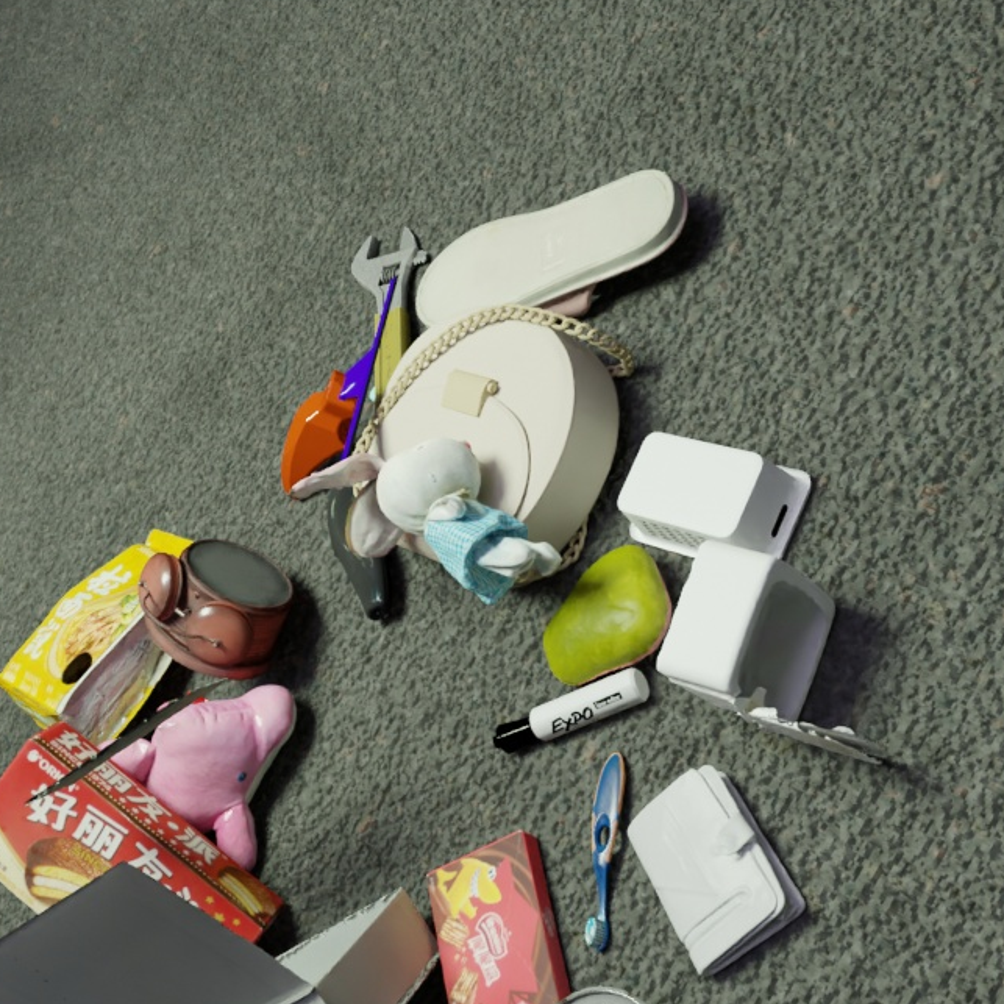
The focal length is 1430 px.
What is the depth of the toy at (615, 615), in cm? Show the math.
Edge pixels: (542, 648), (666, 586)
True size across the view ~ 10.0 cm
Size in the image = sqrt((666 - 542)**2 + (648 - 586)**2) = 139 px
Distance from the camera = focal length * true size / size in the image = 1430 * 10.0 / 139 = 102.9 cm
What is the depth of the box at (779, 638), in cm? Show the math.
Edge pixels: (657, 667), (887, 754)
True size across the view ~ 15.3 cm
Size in the image = sqrt((887 - 657)**2 + (754 - 667)**2) = 246 px
Distance from the camera = focal length * true size / size in the image = 1430 * 15.3 / 246 = 88.9 cm
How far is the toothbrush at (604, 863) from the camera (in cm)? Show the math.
Edge pixels: (614, 753), (593, 950)
True size across the view ~ 13.5 cm
Size in the image = sqrt((614 - 593)**2 + (950 - 753)**2) = 198 px
Distance from the camera = focal length * true size / size in the image = 1430 * 13.5 / 198 = 97.5 cm
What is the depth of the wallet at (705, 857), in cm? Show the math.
Edge pixels: (663, 791), (757, 946)
True size across the view ~ 11.6 cm
Size in the image = sqrt((757 - 663)**2 + (946 - 791)**2) = 181 px
Distance from the camera = focal length * true size / size in the image = 1430 * 11.6 / 181 = 91.6 cm
